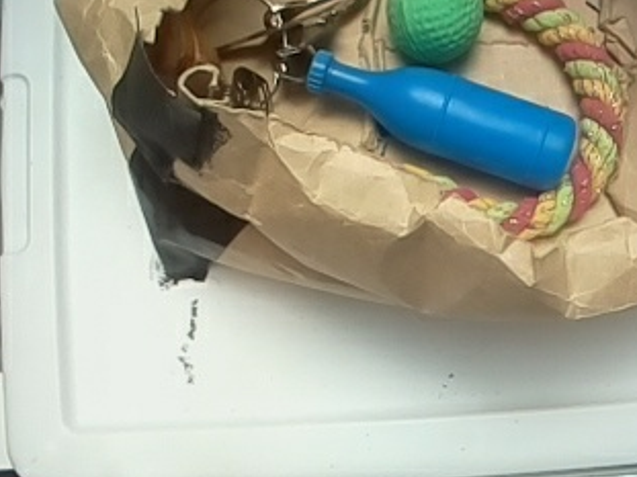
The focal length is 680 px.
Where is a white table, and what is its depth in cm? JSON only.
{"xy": [459, 392], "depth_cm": 28.8}
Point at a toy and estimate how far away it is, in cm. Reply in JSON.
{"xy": [447, 117], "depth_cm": 27.0}
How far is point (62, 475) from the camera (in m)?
0.289
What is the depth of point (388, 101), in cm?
27.1
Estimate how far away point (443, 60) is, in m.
0.284
